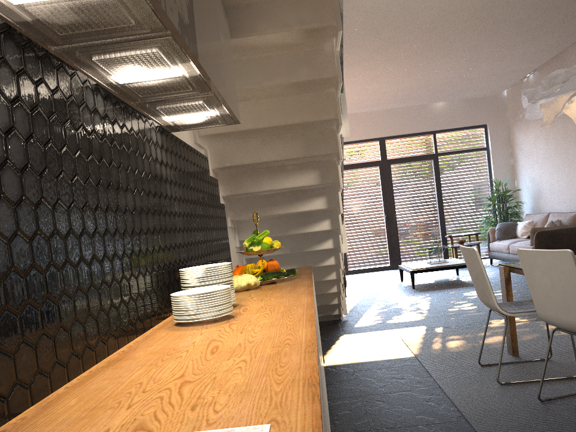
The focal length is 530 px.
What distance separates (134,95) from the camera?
1872 millimetres

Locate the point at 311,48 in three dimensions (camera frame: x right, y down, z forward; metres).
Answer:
(0.13, -0.91, 2.95)

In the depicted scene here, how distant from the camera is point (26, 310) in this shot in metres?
1.10

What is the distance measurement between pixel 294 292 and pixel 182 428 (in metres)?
1.61

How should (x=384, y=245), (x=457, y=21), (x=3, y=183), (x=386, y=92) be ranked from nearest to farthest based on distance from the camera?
1. (x=3, y=183)
2. (x=457, y=21)
3. (x=386, y=92)
4. (x=384, y=245)

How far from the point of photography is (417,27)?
6564 millimetres

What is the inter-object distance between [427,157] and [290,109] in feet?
29.3

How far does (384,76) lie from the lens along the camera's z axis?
340 inches

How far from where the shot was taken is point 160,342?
5.24 feet

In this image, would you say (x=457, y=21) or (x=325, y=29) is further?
(x=457, y=21)

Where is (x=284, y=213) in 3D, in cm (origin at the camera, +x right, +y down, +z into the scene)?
(-3, -2, 412)

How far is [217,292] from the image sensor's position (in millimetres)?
1850

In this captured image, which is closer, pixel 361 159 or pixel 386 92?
pixel 386 92

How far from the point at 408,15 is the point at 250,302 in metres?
4.94

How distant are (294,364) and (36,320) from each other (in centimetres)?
57

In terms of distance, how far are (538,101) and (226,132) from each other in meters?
2.00

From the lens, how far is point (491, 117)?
37.6 feet

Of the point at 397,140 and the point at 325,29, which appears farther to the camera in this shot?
the point at 397,140

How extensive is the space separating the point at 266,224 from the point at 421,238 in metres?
7.89

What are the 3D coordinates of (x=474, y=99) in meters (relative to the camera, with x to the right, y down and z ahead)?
(4.00, -2.49, 11.48)

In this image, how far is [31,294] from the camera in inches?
44.6

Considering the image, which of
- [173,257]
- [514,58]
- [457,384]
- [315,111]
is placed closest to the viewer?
[173,257]

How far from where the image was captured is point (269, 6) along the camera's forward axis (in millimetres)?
2664
